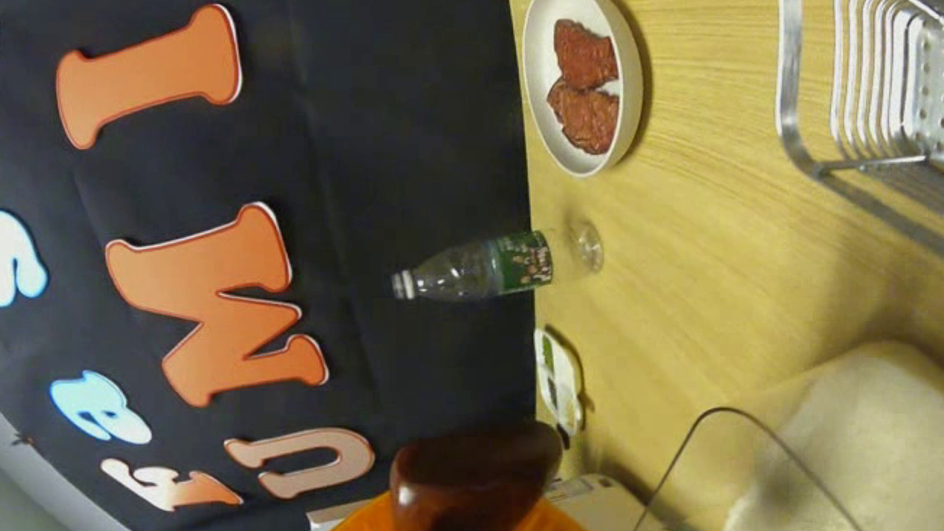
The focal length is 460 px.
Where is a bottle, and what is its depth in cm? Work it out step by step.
Position in the image: (503, 265)
Edge pixels: (393, 287), (600, 246)
Size in the image = √((600 − 393)² + (287 − 246)²) = 211 px
True size ≈ 21.6 cm
Distance = focal length × true size / size in the image = 460 × 21.6 / 211 = 47.1 cm
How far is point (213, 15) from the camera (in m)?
0.48
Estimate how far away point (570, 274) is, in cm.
47.1
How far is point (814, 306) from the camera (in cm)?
19.6
